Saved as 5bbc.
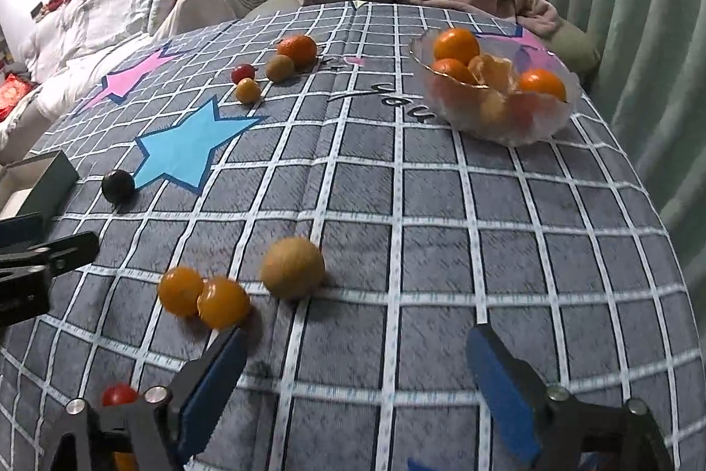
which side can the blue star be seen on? left
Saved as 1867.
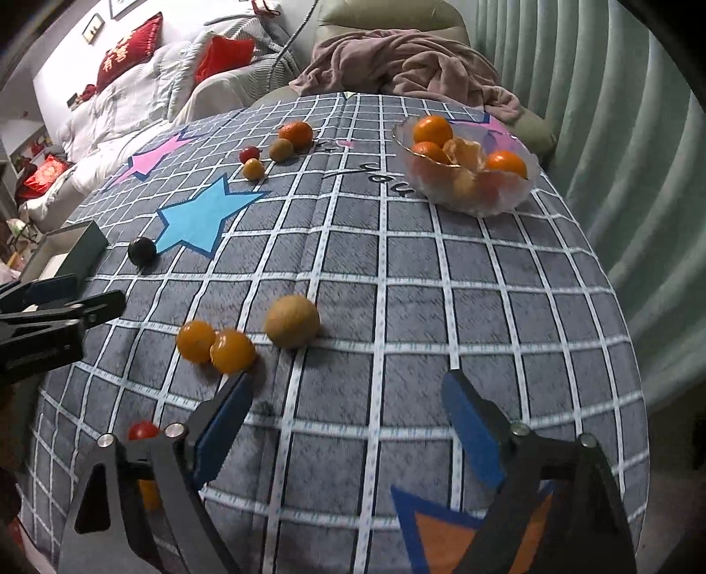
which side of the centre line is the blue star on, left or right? left
